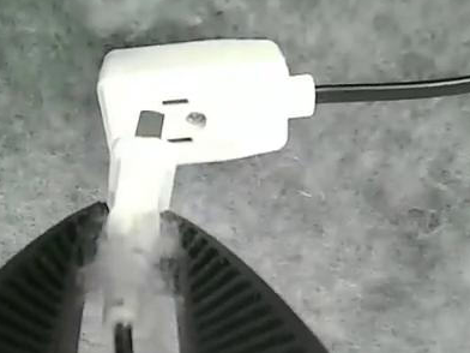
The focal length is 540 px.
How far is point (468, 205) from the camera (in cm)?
17.1
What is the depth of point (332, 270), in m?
0.195
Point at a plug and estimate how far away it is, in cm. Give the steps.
Pixel: (224, 96)
Endpoints: (101, 111), (314, 91)
Apparent size = √((314 − 101)² + (111 − 91)²) = 214 px
Physical size ≈ 5.6 cm
Depth = focal length × physical size / apparent size = 540 × 5.6 / 214 = 14.1 cm
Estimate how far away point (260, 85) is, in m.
0.138
